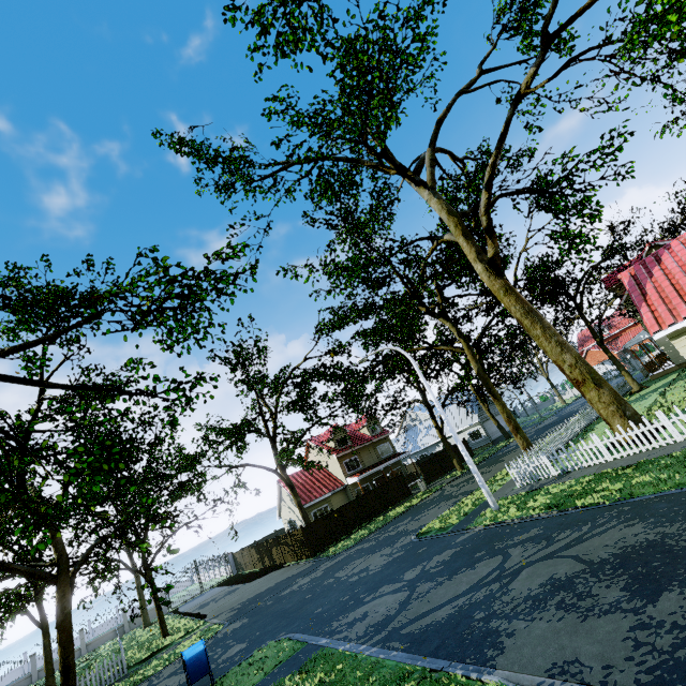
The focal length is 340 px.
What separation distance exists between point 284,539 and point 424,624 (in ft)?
78.1

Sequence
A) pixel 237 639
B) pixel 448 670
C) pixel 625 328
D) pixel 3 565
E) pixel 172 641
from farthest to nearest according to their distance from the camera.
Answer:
pixel 625 328 > pixel 172 641 > pixel 237 639 > pixel 3 565 > pixel 448 670

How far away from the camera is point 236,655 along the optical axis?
12.6 meters

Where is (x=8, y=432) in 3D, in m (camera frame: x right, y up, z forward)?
(-4.50, -1.20, 4.61)

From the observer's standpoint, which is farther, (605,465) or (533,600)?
(605,465)

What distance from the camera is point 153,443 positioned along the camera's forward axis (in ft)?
41.8

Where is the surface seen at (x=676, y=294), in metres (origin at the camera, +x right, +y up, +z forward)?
(14.30, 2.09, 14.70)

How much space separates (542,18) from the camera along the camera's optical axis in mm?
24703

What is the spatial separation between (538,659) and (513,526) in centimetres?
698

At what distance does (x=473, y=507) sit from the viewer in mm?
16625

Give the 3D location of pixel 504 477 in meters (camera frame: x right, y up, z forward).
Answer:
(9.48, -7.91, 20.16)

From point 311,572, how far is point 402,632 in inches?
557

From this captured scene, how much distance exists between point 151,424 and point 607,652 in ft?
41.0

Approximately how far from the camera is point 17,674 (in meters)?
45.0

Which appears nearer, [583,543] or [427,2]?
[583,543]

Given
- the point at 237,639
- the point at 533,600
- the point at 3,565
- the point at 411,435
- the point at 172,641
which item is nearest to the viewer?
the point at 533,600

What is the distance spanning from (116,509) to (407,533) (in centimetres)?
2930

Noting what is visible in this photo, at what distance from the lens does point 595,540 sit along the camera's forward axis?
824 centimetres

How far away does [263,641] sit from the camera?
12.7 metres

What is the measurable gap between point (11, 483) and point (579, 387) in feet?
59.2

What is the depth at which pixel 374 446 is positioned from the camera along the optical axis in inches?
1548

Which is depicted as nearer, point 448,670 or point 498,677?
point 498,677

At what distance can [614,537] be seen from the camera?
7.96m
